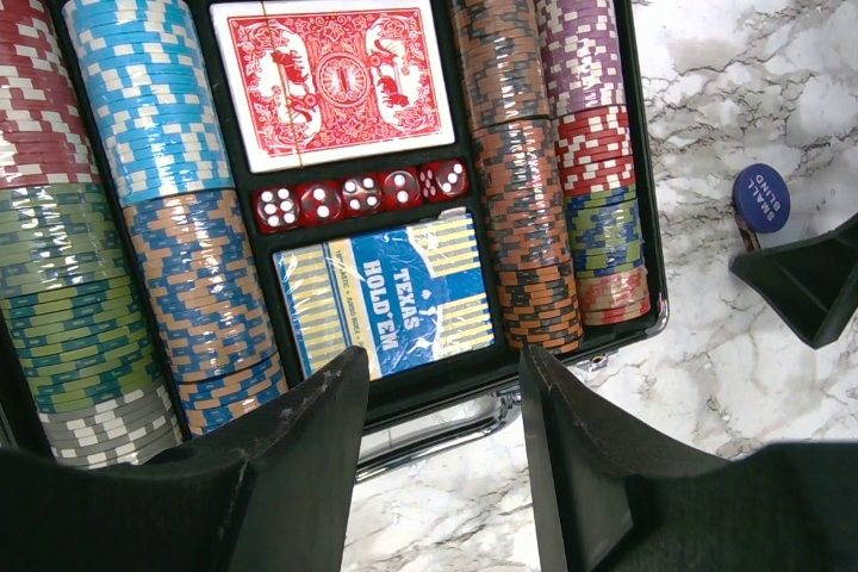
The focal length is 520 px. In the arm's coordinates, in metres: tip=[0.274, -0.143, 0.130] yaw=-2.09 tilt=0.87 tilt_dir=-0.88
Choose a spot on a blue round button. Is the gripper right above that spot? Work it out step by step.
Blue round button: at (759, 185)
Going straight down, the gripper lands at: (376, 321)
Gap right in the image ~ 0.263 m
Gap up in the image ~ 0.076 m
Image right, in the arm's axes = (cos(yaw), sin(yaw)) = (cos(-2.09), sin(-2.09)) = (-0.496, -0.868)
Image up, in the arm's axes = (-sin(yaw), cos(yaw)) = (0.868, -0.496)
Move = gap right * image right + gap up * image up = 0.263 * (-0.496, -0.868) + 0.076 * (0.868, -0.496) = (-0.064, -0.266) m
Target = tip + move = (0.274, -0.143) + (-0.064, -0.266) = (0.210, -0.409) m
Distance to move = sqrt((-0.064)**2 + (-0.266)**2) = 0.274 m
Lined up (within 0.02 m)? 0.274 >= 0.02, so no
